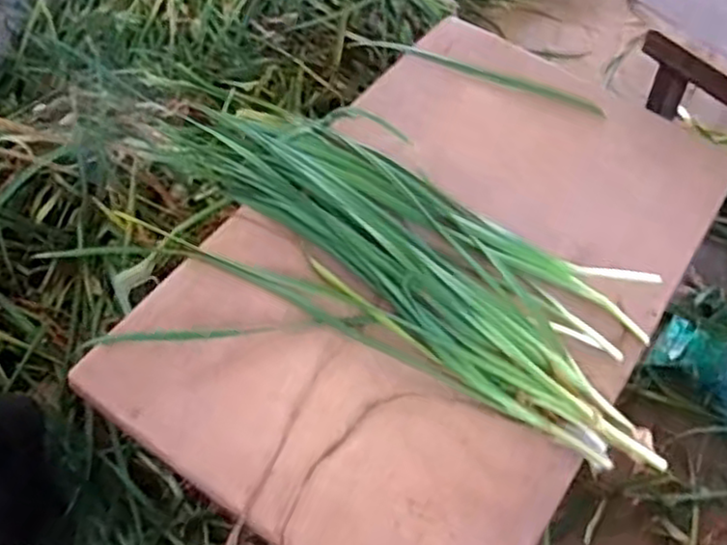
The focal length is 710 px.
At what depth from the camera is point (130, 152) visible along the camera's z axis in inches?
33.10

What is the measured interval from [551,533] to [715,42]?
565 mm

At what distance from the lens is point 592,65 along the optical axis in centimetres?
127.2

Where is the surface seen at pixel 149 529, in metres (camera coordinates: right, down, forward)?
(-0.226, 0.272, 0.751)

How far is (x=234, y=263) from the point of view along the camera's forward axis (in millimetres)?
584

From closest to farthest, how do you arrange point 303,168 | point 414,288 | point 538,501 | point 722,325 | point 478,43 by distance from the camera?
point 538,501, point 414,288, point 303,168, point 478,43, point 722,325

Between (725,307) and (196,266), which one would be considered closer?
(196,266)

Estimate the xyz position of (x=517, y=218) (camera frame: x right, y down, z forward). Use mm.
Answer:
(137, -48, 628)

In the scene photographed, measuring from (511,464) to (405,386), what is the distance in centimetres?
9.6

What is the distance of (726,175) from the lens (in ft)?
2.180

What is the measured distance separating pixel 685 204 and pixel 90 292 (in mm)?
642

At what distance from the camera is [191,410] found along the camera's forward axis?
0.520 meters

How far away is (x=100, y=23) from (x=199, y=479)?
775mm

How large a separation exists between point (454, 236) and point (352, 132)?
146 mm

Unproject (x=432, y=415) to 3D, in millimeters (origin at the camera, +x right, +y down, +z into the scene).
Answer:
(51, 106, 523)

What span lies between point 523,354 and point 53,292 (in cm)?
60.6

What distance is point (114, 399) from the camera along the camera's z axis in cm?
52.4

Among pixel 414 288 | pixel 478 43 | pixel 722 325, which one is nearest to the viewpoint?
pixel 414 288

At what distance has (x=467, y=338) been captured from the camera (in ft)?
1.763

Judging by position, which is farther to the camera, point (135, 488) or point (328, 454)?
point (135, 488)

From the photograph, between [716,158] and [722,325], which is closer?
[716,158]

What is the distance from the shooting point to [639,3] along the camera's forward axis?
725mm

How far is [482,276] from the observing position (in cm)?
57.1
